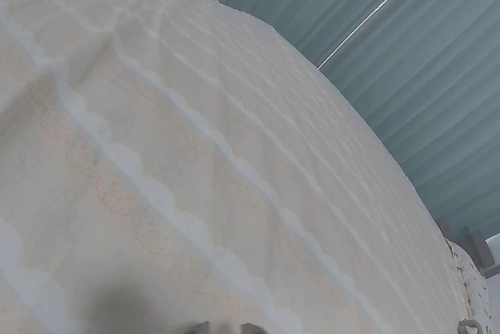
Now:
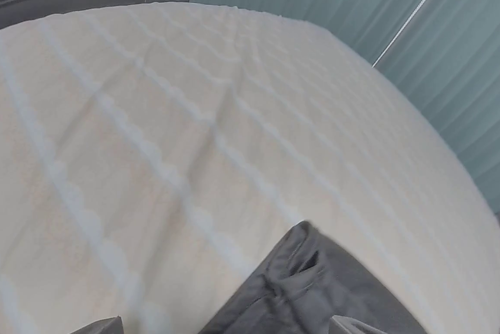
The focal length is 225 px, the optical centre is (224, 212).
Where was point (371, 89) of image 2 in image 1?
[318, 91]
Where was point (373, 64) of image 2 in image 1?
[317, 66]
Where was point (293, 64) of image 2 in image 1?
[214, 46]
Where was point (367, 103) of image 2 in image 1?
[313, 107]
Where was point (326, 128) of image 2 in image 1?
[251, 145]
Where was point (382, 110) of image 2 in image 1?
[330, 116]
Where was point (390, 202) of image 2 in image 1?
[349, 266]
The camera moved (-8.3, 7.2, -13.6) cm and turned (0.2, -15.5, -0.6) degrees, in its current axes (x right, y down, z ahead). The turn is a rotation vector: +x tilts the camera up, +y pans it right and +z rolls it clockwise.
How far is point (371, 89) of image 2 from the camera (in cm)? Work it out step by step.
In image 1: (318, 91)
Lens distortion: too large to triangulate
Estimated depth ≈ 58.6 cm
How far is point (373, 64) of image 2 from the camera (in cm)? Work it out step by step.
In image 1: (317, 66)
Lens distortion: too large to triangulate
Estimated depth ≈ 108.7 cm
